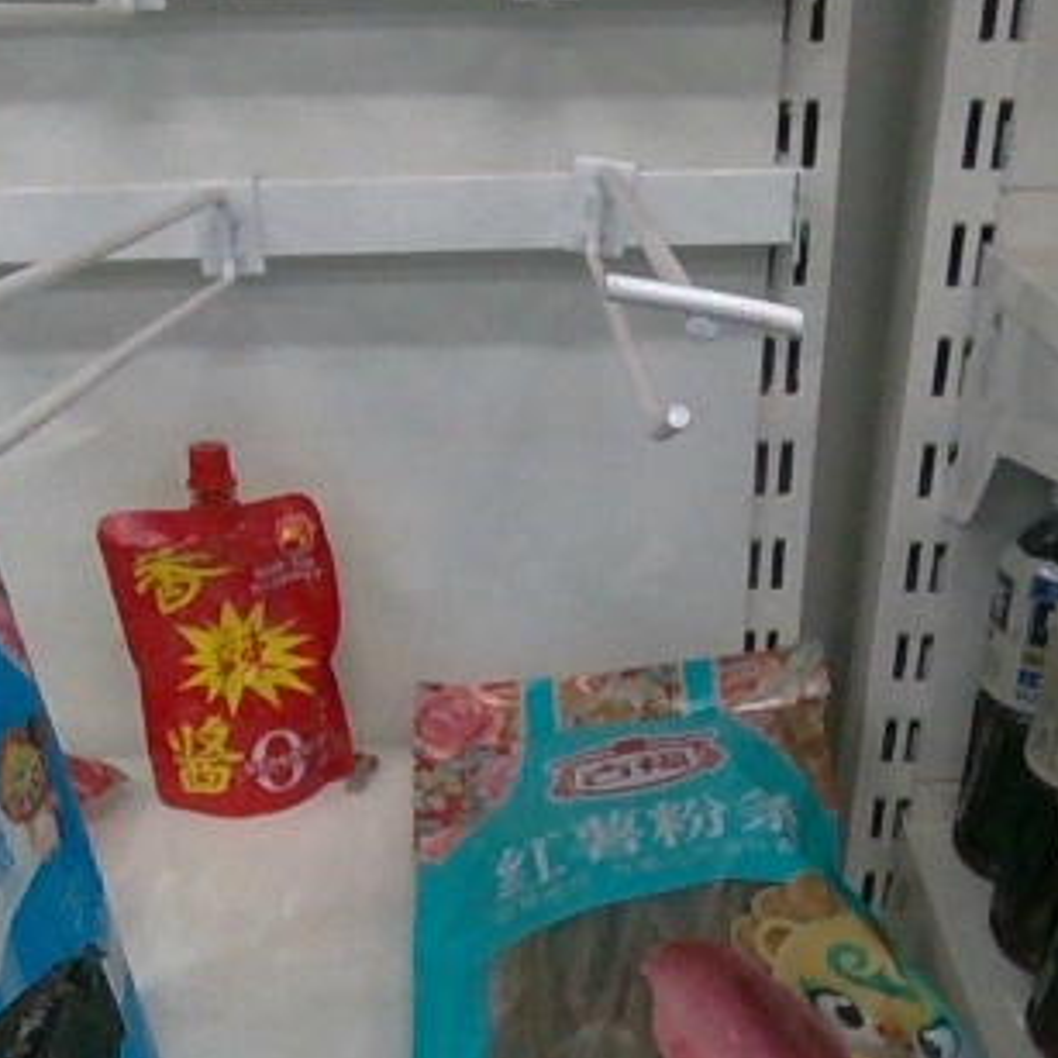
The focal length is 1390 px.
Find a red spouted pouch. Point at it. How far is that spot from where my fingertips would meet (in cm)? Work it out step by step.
Where the fingertips would meet: at (666, 1017), depth ~ 10.0 cm
Red spouted pouch: at (225, 587), depth ~ 60.5 cm
Ahead = object depth - fingertip depth = 60.5 - 10.0 = 50.5 cm
Right of the fingertips ~ -14.9 cm
Down from the fingertips ~ -7.4 cm
Straight-line distance = sqrt(ahead**2 + right**2 + down**2) = sqrt(50.5**2 + (-14.9)**2 + (-7.4)**2) = 53.2 cm
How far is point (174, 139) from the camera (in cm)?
55.3
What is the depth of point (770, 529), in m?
0.668
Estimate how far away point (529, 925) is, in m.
0.531
